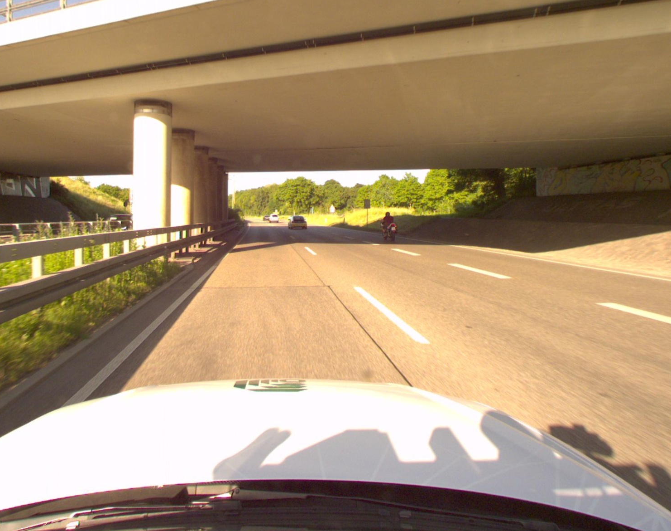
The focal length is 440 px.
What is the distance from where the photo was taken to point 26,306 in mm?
4205

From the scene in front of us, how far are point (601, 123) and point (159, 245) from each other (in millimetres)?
17190

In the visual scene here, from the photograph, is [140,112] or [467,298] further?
[140,112]

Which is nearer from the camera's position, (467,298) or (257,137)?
(467,298)

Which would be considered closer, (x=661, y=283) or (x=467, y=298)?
(x=467, y=298)

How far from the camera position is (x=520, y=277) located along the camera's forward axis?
11.1m

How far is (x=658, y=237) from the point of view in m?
17.6

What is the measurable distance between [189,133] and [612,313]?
681 inches

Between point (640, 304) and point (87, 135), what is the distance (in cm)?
2196

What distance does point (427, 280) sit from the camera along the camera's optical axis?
10542 mm

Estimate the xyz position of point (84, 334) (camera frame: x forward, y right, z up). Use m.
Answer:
(5.20, -3.16, -0.87)

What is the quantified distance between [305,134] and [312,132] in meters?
0.65

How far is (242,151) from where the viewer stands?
2551 cm

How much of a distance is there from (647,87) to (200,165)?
19482 millimetres

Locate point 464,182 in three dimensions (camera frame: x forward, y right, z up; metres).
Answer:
(42.53, 11.47, 7.69)

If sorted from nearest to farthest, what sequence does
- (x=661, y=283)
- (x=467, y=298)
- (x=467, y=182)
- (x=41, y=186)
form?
1. (x=467, y=298)
2. (x=661, y=283)
3. (x=467, y=182)
4. (x=41, y=186)

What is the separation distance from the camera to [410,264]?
1396 cm

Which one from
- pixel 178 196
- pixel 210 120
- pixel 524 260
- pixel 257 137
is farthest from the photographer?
pixel 257 137

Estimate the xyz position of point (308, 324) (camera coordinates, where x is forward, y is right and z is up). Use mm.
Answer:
(6397, -443, -814)

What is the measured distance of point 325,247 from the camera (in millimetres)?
21263

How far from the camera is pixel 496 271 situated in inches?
478

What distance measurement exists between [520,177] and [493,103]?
27225 mm

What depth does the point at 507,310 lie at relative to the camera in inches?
293
